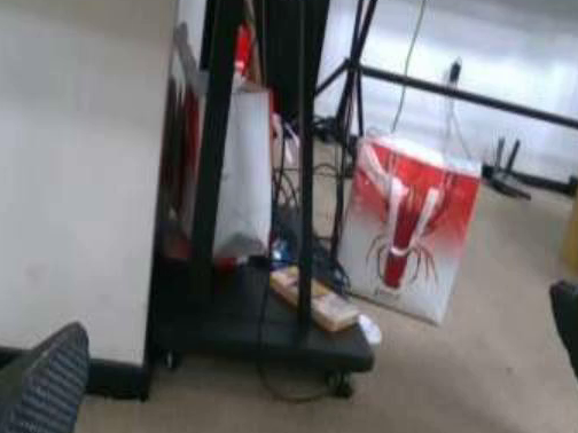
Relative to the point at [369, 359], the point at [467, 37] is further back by 1948 mm.
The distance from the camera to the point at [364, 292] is 1393 mm.
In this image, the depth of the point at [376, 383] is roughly 1099 mm.
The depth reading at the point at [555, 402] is 1201 mm.
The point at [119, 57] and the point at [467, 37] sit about 2535 mm from each other.
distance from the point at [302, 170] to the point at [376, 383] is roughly 362 mm
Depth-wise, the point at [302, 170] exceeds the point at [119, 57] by 235 mm.
